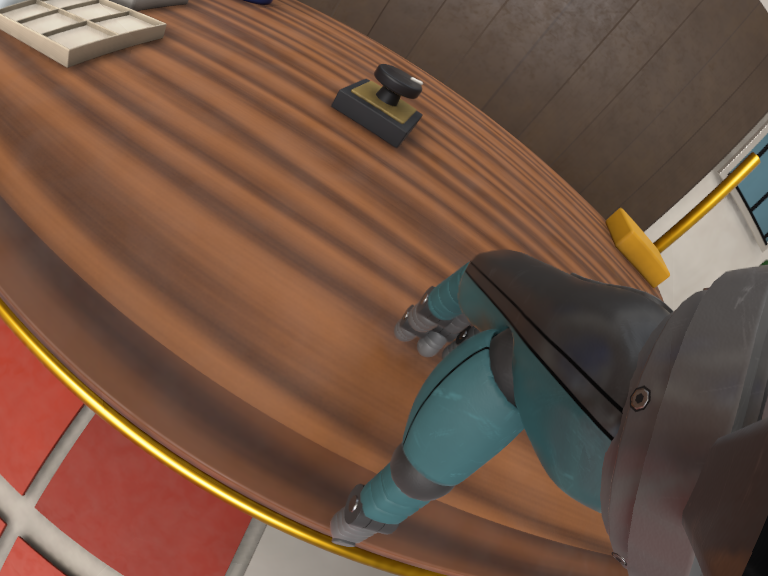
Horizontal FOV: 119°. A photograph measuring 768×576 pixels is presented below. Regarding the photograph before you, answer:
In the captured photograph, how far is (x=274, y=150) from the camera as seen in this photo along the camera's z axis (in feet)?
0.94

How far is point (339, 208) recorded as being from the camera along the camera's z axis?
0.28 meters

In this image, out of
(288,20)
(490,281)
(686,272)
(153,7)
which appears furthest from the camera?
(686,272)

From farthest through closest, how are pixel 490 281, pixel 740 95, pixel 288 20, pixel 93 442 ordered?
pixel 740 95 → pixel 93 442 → pixel 288 20 → pixel 490 281

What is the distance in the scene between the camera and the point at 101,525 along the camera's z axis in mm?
523

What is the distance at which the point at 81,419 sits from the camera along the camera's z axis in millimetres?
644

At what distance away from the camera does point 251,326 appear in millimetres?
187

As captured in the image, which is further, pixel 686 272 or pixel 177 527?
pixel 686 272

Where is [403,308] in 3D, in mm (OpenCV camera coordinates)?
(13, 14, 254)

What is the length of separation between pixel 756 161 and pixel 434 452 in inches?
41.99

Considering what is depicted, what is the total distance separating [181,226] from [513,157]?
61.9 cm

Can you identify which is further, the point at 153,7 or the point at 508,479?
the point at 153,7

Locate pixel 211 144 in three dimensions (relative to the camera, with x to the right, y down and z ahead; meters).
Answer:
(-0.135, -0.112, 0.251)

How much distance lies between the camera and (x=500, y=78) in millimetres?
1452

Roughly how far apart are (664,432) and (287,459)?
0.16 m

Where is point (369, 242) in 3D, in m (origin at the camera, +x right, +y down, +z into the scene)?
(-0.011, -0.034, 0.277)

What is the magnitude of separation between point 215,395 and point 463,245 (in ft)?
0.86

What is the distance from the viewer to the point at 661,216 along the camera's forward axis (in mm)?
1576

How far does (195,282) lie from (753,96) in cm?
228.7

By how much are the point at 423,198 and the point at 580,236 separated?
0.39m

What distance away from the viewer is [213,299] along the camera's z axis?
18.4cm

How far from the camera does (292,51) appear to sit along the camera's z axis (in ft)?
1.45

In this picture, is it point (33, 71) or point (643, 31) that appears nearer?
point (33, 71)
